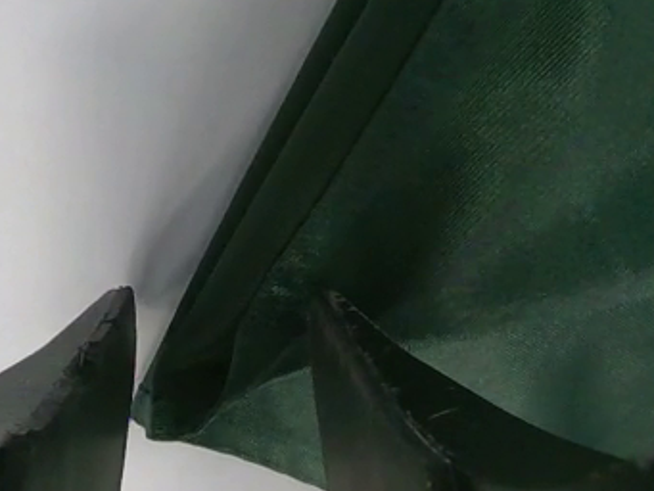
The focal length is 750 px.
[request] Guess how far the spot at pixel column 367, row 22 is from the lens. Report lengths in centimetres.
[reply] Roughly 12.9 cm.
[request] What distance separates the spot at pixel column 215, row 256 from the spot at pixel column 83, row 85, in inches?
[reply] ~1.7 in
